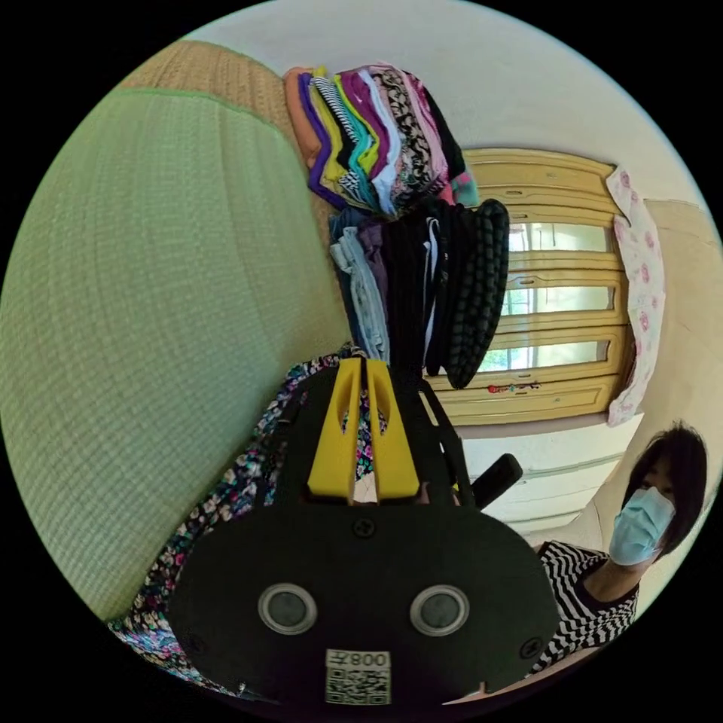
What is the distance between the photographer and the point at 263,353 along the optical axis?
0.213 m

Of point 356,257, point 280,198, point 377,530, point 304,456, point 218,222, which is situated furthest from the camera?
point 356,257

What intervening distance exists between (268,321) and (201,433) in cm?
13.5

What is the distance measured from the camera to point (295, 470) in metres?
0.066

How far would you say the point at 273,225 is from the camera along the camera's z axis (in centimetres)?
21.8

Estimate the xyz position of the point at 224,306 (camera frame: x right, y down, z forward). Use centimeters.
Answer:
(-13.1, -5.7, 16.6)

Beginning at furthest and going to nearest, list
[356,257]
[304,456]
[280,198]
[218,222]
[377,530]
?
[356,257] > [280,198] > [218,222] > [304,456] > [377,530]

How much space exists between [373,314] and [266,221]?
8.91 inches

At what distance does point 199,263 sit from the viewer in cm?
13.8

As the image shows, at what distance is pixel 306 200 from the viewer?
0.926 ft

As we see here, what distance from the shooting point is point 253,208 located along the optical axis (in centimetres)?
18.6

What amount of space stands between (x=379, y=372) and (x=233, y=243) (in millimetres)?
199

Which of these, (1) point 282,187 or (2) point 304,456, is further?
(1) point 282,187

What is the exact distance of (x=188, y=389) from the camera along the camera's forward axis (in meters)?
0.132

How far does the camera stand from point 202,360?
0.479ft

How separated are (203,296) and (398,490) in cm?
19.9

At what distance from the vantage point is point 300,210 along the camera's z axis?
269 millimetres

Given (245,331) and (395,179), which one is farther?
(395,179)

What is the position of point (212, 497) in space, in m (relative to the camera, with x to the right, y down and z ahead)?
(-0.128, 0.108, 0.130)

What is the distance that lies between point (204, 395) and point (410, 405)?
163 millimetres

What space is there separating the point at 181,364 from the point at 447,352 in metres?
0.408

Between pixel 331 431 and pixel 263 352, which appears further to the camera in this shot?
pixel 263 352

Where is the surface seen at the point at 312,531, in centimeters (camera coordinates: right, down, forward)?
(-1.4, 4.3, 4.5)
